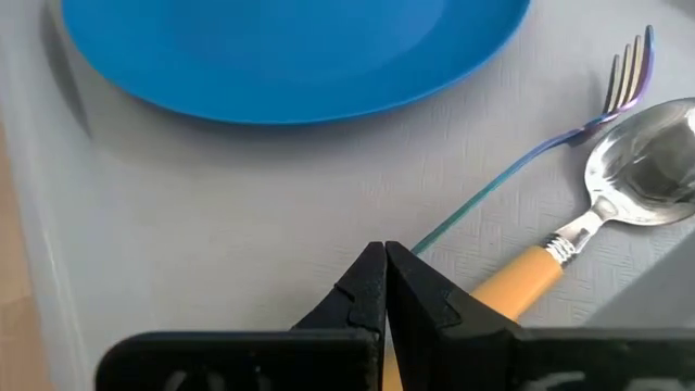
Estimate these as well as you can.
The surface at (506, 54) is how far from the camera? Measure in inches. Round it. 7 in
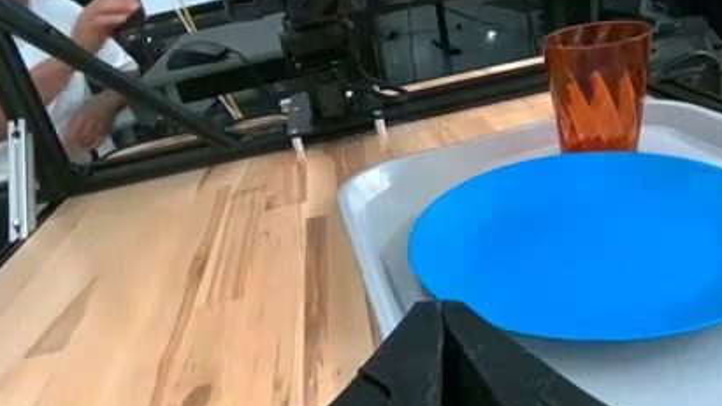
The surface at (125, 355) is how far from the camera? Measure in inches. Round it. 16 in
